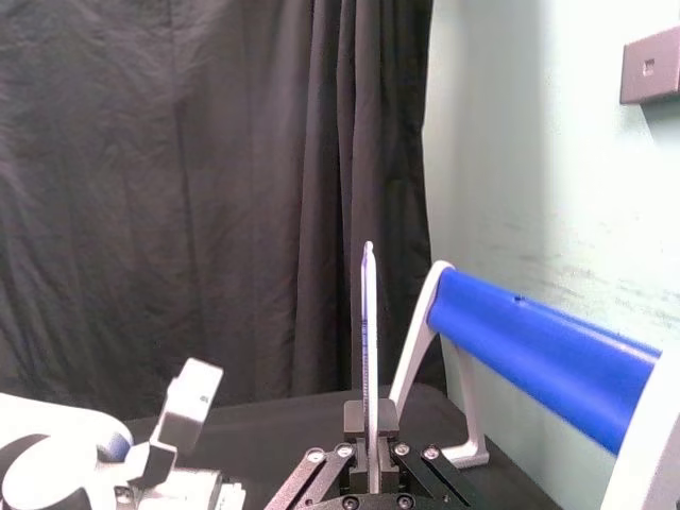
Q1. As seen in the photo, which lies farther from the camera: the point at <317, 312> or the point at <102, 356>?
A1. The point at <102, 356>

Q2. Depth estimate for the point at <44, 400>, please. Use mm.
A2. Roughly 1286 mm

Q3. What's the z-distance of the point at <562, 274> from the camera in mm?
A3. Roughly 797 mm

